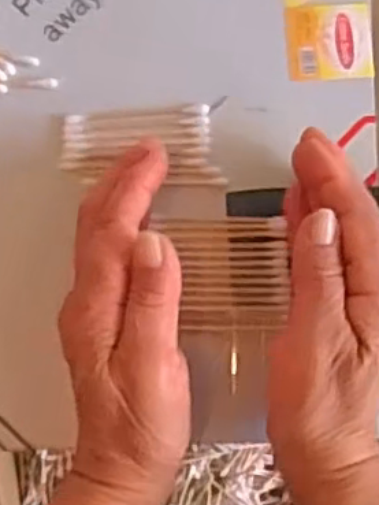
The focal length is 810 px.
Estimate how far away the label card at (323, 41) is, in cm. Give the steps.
Edge pixels: (285, 41), (372, 41)
Actual size ≈ 4.5 cm
Size in the image = 372 - 285 = 87 px
Depth = focal length * actual size / size in the image = 810 * 4.5 / 87 = 41.9 cm
